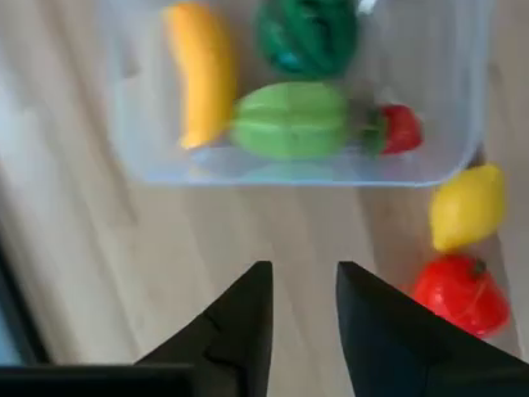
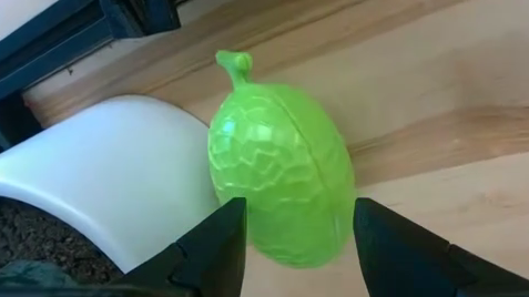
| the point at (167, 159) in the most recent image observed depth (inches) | 5 |
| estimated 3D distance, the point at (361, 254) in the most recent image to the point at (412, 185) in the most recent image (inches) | 2 |
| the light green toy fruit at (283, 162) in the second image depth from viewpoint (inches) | 4 |
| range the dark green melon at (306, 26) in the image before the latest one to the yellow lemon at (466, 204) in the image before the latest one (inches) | 6 |
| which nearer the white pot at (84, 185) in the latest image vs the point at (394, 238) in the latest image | point at (394, 238) in the latest image |
